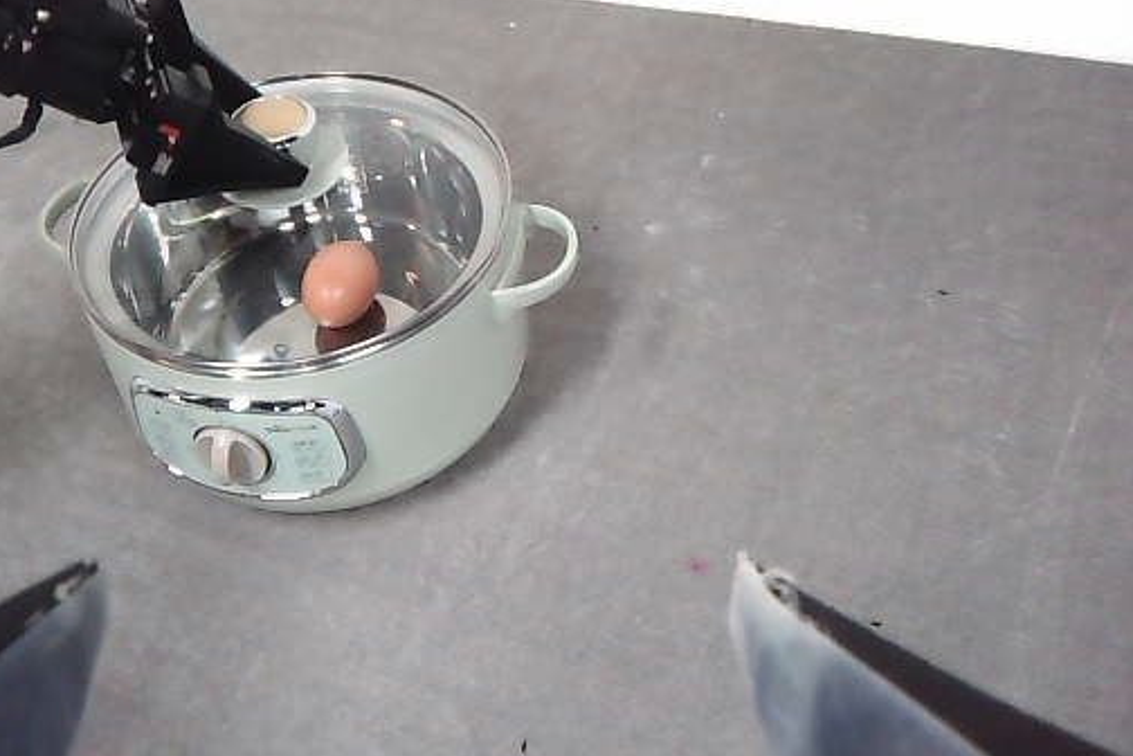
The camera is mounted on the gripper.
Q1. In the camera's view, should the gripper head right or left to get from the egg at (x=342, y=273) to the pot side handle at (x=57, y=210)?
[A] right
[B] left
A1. B

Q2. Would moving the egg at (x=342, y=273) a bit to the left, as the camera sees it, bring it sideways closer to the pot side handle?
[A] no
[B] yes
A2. B

